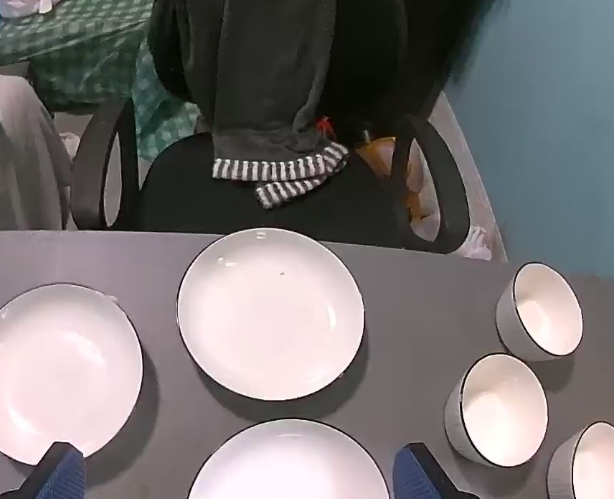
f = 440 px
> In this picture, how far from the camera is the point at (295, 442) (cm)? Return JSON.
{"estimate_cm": 33.7}
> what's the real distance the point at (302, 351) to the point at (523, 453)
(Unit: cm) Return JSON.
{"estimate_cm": 24.2}
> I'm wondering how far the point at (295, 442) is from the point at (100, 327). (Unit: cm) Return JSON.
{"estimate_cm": 19.9}
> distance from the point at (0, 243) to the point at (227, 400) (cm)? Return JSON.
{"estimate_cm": 30.7}
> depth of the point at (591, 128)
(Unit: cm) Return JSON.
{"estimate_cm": 65.1}
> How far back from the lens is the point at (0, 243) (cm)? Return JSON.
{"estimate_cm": 40.3}
